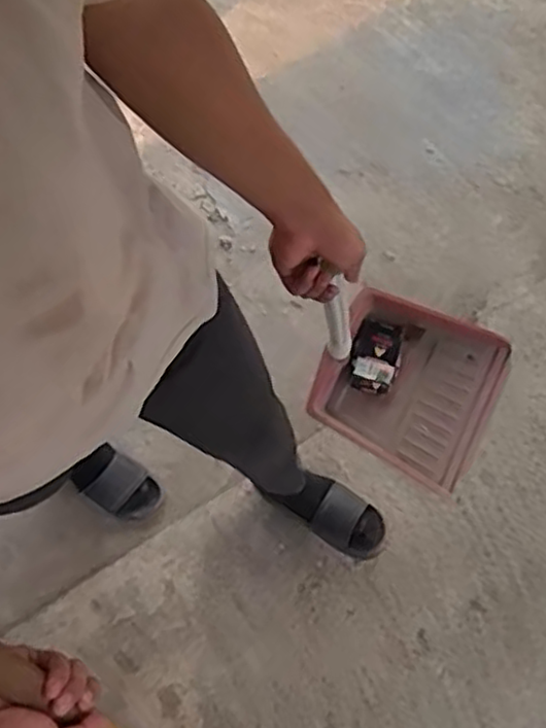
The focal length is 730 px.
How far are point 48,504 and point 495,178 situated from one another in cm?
116.9

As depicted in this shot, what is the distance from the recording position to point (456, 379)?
46.27 inches

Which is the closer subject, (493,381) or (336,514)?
(493,381)

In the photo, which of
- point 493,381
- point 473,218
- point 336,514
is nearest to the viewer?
point 493,381

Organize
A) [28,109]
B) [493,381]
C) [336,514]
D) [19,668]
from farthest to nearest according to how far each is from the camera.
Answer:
[336,514] → [493,381] → [19,668] → [28,109]

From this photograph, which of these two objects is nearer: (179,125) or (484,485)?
(179,125)

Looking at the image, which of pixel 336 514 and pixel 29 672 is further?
pixel 336 514

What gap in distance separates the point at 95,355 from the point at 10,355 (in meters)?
0.078

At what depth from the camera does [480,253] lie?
5.193 ft

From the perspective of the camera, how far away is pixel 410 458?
115.6 centimetres

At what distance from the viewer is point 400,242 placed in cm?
159.4

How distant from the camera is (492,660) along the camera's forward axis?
136.7 centimetres

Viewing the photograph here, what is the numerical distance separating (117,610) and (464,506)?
2.245ft

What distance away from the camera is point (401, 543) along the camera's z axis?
1.415 metres

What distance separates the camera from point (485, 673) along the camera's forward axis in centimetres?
136.3

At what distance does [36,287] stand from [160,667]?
1.173 m

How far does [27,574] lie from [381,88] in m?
1.294

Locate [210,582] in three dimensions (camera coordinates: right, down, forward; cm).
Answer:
(-11.7, 40.9, 140.5)

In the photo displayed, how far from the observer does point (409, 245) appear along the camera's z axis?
1.594 m

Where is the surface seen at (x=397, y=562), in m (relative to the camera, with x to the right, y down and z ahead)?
(0.234, 0.374, 1.407)

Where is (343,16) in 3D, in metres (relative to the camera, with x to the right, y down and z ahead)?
(0.173, -0.850, 1.748)

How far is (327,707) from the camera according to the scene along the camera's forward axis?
134.3 cm

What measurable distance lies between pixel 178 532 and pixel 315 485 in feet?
0.923
